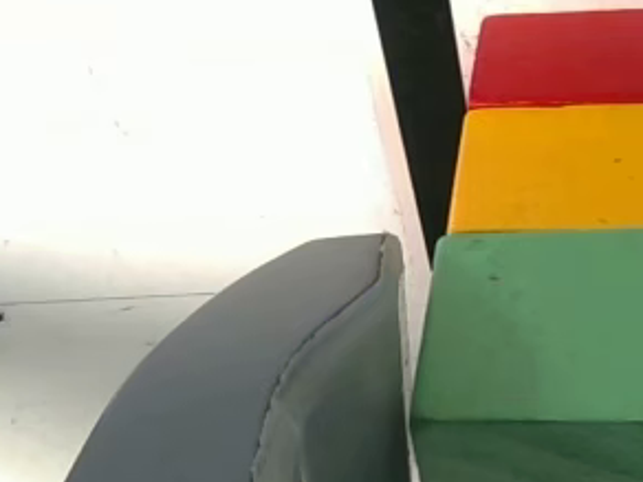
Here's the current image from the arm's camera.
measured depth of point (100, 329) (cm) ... 29.7
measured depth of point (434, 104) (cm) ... 21.7
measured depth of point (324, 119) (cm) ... 22.7
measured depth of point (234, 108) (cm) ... 23.1
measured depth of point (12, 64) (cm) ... 23.8
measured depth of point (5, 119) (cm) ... 25.0
